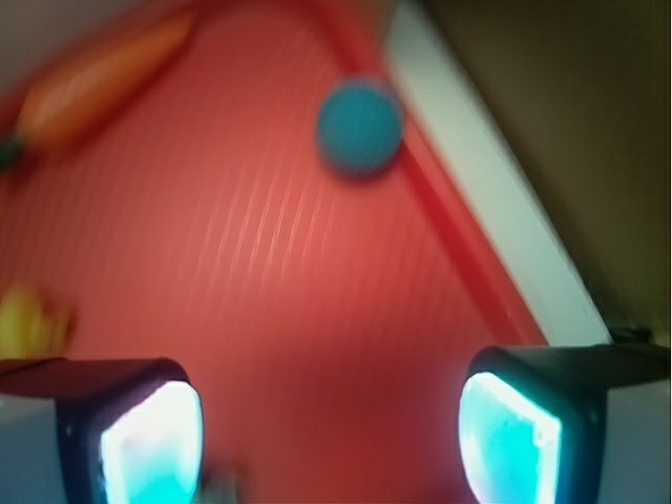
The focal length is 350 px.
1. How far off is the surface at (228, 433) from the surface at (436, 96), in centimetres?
about 20.8 cm
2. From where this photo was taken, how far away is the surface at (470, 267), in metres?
about 0.165 m
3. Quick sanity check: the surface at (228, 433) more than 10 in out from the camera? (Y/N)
N
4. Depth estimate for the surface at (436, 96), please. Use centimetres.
about 18.8 cm
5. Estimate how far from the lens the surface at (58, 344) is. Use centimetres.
about 15.9 cm
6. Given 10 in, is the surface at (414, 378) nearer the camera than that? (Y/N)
Y
